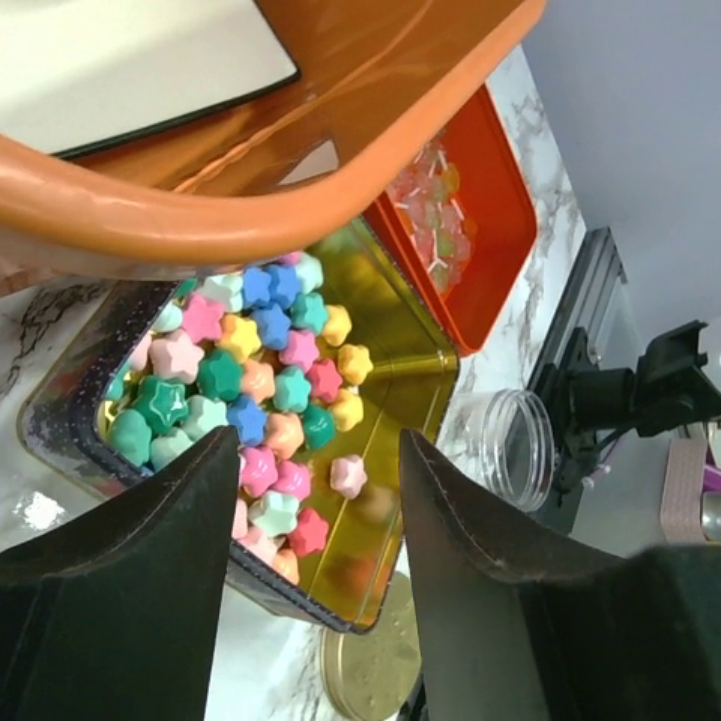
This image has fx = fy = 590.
the orange bin located at (494, 196) horizontal side vs hand: right
the jar offset from fingertips along pointing direction: 15.9 cm
the jar lateral displacement from the jaws: 12.0 cm right
fingertip plane to the orange bin located at (494, 196): 32.0 cm
